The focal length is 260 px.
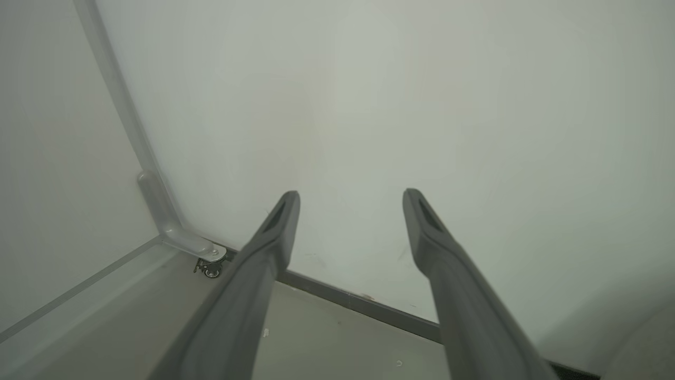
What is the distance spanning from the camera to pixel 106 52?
483 millimetres

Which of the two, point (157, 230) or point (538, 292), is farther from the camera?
point (157, 230)

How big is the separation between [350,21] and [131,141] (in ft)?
1.79

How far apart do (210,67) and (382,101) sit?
281 millimetres

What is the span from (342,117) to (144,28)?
39.1 centimetres

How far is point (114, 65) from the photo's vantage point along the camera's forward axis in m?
0.50

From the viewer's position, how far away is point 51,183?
1.473 ft

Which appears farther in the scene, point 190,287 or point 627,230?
point 190,287

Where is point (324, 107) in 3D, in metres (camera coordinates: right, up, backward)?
(-0.018, 0.105, -0.340)

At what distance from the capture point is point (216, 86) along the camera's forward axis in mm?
411

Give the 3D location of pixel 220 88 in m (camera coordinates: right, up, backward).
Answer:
(-0.187, 0.157, -0.408)

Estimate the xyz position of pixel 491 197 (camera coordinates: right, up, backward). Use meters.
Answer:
(0.174, -0.011, -0.295)

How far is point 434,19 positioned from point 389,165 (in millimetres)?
163

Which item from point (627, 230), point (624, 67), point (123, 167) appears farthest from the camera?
point (123, 167)

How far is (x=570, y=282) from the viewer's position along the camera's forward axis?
29.8cm

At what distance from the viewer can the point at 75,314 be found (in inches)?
20.09

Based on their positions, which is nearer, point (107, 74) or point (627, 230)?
point (627, 230)

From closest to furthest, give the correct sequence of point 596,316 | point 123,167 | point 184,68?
point 596,316
point 184,68
point 123,167

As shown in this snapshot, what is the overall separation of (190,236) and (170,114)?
29.4 cm

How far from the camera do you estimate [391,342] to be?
46.4cm

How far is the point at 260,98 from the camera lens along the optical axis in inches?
15.01

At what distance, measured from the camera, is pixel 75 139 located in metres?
0.47

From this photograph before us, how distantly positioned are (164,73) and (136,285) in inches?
19.71
